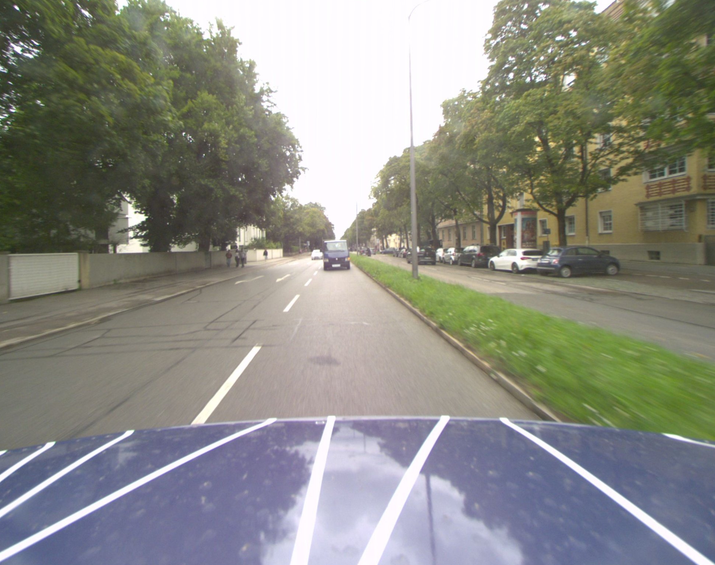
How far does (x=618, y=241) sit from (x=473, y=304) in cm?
2410

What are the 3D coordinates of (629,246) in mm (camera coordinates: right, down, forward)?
(18043, -2532, 23905)

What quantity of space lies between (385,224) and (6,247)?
6350 cm

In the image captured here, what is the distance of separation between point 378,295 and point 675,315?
24.2ft

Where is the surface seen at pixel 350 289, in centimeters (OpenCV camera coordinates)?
(-33, 23, 1347)

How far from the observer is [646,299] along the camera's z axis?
1132 centimetres

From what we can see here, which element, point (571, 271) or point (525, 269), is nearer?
point (571, 271)

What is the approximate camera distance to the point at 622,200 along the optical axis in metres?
24.2

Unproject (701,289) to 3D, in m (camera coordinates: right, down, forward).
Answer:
(12.04, 0.15, 12.97)

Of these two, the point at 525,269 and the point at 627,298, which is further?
the point at 525,269

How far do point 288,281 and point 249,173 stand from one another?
6.48m

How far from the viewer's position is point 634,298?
1156cm

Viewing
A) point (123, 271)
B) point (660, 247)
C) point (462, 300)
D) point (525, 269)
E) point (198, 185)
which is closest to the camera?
point (462, 300)

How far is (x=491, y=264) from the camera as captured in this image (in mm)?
22536

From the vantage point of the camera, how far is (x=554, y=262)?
16.8 meters

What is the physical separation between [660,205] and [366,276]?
1850 cm

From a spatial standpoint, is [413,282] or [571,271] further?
[571,271]

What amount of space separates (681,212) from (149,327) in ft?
90.2

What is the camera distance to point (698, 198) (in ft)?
63.2

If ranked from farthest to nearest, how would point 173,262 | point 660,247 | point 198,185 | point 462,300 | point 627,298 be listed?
point 660,247 > point 173,262 > point 198,185 > point 627,298 > point 462,300

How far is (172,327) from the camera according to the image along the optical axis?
7647mm

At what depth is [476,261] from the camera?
80.3 feet

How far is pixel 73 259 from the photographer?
12439 mm
